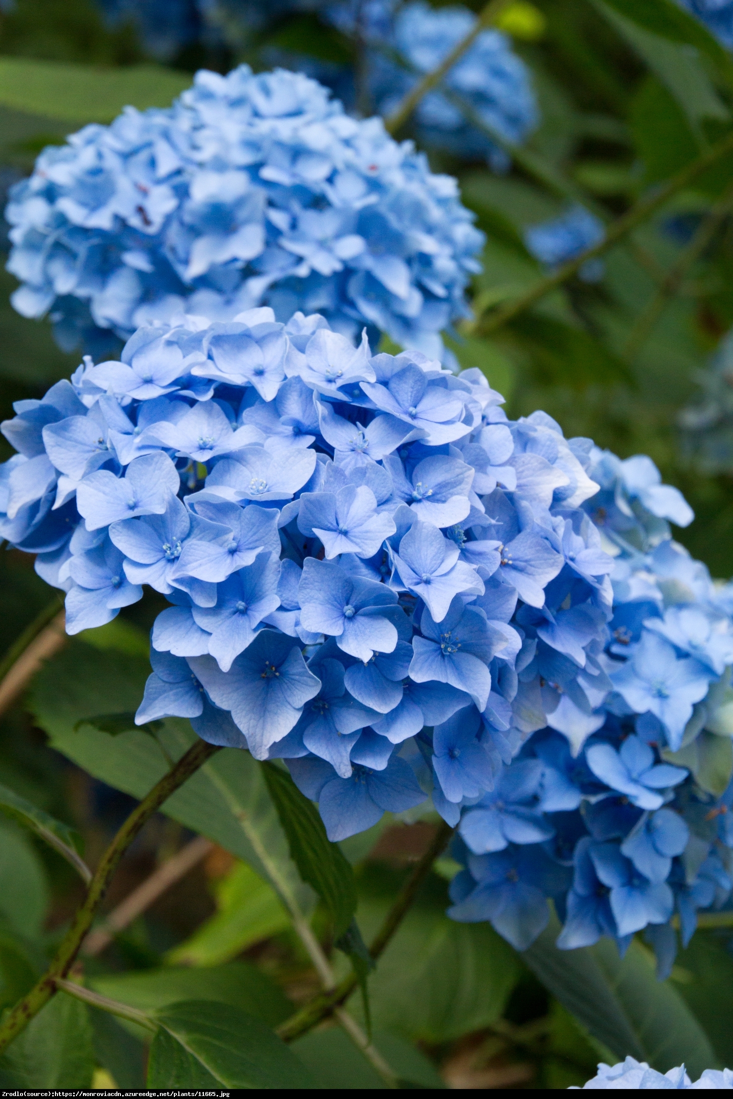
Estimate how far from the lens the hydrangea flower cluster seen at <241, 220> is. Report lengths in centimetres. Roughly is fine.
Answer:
Somewhere near 56 cm.
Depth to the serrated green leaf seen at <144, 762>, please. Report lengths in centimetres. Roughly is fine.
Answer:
That's 58 cm.
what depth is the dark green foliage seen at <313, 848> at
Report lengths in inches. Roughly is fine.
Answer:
Its depth is about 18 in.
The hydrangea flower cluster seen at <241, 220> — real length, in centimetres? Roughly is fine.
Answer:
17 cm or so.
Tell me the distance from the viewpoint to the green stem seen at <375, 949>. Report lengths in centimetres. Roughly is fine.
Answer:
The green stem seen at <375, 949> sits about 53 cm away.
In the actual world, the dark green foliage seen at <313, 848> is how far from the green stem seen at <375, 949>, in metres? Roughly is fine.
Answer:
Roughly 0.08 m in a straight line.
